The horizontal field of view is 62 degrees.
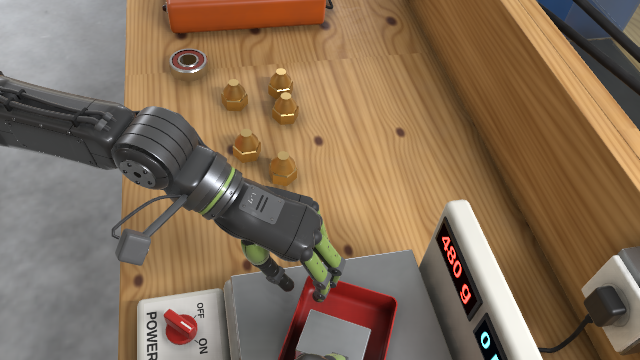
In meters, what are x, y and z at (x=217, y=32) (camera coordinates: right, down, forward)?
(-0.212, -0.304, 1.105)

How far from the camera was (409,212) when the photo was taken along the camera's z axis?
33.36 inches

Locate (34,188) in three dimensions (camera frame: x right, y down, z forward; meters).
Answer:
(-1.012, 0.030, 1.897)

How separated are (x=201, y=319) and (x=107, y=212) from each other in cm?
132.6

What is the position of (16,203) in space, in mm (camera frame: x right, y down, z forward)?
(-1050, 81, 1852)

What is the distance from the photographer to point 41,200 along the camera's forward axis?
1867 mm

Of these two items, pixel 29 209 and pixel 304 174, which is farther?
pixel 29 209

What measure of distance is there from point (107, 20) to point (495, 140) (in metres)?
2.195

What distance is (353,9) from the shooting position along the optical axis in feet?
3.913

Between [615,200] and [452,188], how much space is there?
27.1 cm

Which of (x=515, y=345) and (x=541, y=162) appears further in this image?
(x=541, y=162)

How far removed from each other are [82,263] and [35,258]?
0.152m

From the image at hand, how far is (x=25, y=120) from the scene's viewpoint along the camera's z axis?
20.67 inches

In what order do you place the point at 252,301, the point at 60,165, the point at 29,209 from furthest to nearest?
1. the point at 60,165
2. the point at 29,209
3. the point at 252,301

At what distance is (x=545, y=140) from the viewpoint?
77.8 centimetres

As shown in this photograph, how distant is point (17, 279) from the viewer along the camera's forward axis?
5.492ft

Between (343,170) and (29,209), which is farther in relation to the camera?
(29,209)

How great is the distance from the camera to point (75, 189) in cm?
190.7

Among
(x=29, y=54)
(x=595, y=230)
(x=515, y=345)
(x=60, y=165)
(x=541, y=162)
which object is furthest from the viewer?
(x=29, y=54)

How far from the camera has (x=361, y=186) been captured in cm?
87.4

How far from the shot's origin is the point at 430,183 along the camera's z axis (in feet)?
2.914

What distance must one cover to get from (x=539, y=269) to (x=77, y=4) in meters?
2.548

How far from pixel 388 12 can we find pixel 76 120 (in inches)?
33.43
